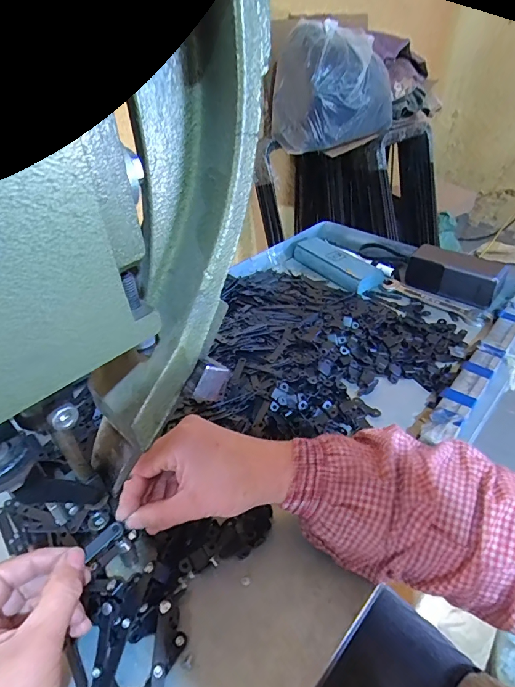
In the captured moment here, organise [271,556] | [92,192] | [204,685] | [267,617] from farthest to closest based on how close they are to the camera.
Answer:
1. [271,556]
2. [267,617]
3. [204,685]
4. [92,192]

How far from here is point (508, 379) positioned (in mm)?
483

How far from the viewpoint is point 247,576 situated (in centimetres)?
32.2

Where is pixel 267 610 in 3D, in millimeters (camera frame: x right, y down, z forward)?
(8, 201, 304)

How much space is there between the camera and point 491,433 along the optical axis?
148.6cm

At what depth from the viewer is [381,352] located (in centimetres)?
51.4

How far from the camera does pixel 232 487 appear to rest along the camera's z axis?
28.5cm

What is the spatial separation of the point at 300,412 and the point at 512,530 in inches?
8.23

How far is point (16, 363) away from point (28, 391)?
13 mm

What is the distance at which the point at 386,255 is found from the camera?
68.3 centimetres

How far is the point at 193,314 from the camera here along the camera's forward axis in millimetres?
202

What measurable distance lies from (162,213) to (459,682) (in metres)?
0.53

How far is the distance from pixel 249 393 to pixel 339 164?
1313 millimetres

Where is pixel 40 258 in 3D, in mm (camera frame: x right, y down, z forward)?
(-75, -29, 138)

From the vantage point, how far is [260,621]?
0.978ft

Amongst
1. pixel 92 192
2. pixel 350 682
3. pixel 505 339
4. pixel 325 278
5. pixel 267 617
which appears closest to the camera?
pixel 92 192

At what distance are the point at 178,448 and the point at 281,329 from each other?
0.945 ft

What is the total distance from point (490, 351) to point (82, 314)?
0.48 m

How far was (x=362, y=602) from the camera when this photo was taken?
0.30 metres

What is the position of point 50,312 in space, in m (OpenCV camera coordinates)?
(-0.077, -0.012, 0.150)

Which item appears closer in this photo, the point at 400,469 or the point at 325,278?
the point at 400,469

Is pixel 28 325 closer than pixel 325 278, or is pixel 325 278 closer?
pixel 28 325

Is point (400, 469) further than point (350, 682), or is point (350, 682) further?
point (350, 682)
